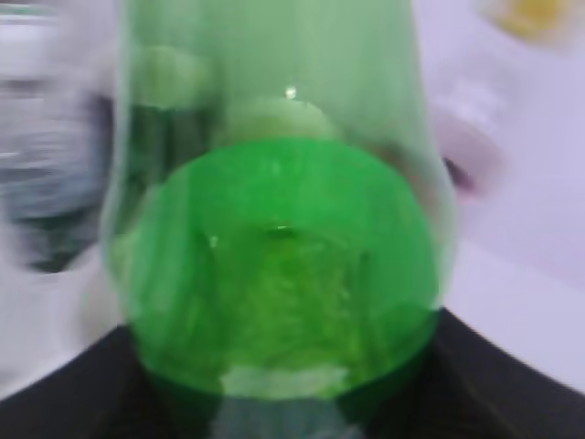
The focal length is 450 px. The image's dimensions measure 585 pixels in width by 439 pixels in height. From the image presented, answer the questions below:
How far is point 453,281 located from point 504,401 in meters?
0.318

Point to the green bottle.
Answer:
[275, 238]

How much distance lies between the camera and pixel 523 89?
0.299 metres

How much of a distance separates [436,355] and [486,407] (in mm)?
16

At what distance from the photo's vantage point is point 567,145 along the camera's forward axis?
31.2cm

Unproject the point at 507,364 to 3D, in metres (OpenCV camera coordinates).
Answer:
(0.035, 0.026, 0.074)

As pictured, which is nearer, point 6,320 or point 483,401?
point 483,401

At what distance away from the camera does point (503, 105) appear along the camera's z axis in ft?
1.020

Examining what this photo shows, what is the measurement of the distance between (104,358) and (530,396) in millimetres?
66

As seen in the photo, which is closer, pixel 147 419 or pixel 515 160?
pixel 147 419

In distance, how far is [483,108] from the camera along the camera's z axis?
317 millimetres

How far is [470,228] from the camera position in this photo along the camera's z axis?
386 millimetres

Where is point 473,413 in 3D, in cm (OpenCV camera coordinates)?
(2.4, 2.9, 6.2)

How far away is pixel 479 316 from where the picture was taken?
34.7 cm

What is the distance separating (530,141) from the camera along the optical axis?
12.62 inches

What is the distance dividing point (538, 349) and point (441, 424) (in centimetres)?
31.4

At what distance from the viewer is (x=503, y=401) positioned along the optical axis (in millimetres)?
62
